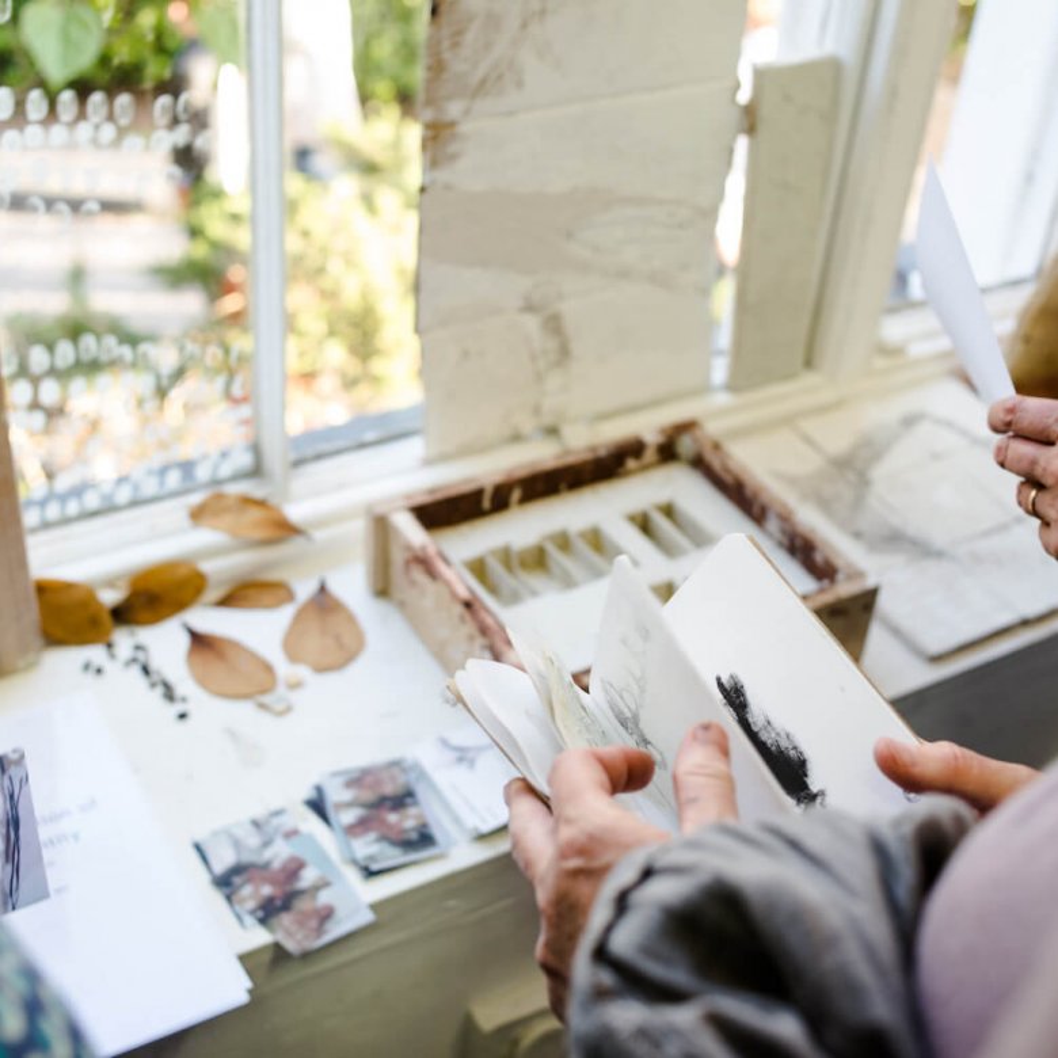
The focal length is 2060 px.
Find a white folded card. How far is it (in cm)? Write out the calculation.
Location: (959, 295)
Edges: (929, 164), (994, 400)
Apparent span = √((994 − 929)² + (400 − 164)²) = 245 px
Actual span ≈ 15.8 cm
Depth = focal length × actual span ÷ apparent span = 2060 × 15.8 ÷ 245 = 132.8 cm
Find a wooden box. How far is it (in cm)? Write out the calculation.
Location: (577, 544)
Edges: (369, 564), (825, 540)
Apparent span = √((825 − 369)² + (564 − 540)²) = 457 px
Actual span ≈ 34.7 cm
Depth = focal length × actual span ÷ apparent span = 2060 × 34.7 ÷ 457 = 156.4 cm
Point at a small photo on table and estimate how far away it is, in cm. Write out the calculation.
Location: (284, 882)
Edges: (212, 833), (353, 931)
Apparent span = √((353 − 212)² + (931 − 833)²) = 172 px
Actual span ≈ 11.3 cm
Depth = focal length × actual span ÷ apparent span = 2060 × 11.3 ÷ 172 = 135.3 cm
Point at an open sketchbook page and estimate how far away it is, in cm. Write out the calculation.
Location: (787, 681)
Edges: (703, 562), (885, 811)
Apparent span = √((885 − 703)² + (811 − 562)²) = 308 px
Actual span ≈ 17.5 cm
Depth = focal length × actual span ÷ apparent span = 2060 × 17.5 ÷ 308 = 117.0 cm
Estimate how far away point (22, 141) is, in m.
1.372
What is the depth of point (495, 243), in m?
1.540
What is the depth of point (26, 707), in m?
1.440
